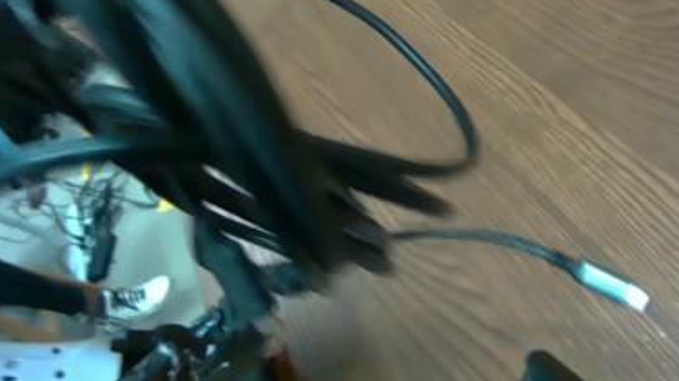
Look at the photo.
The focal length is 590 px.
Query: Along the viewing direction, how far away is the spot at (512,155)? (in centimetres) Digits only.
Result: 52.0
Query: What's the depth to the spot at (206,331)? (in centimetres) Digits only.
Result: 45.6
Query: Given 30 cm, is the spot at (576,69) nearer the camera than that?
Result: No.
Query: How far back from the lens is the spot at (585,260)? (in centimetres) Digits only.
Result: 43.7
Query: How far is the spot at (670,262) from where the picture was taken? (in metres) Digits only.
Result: 0.399
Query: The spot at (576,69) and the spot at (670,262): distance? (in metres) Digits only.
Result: 0.200
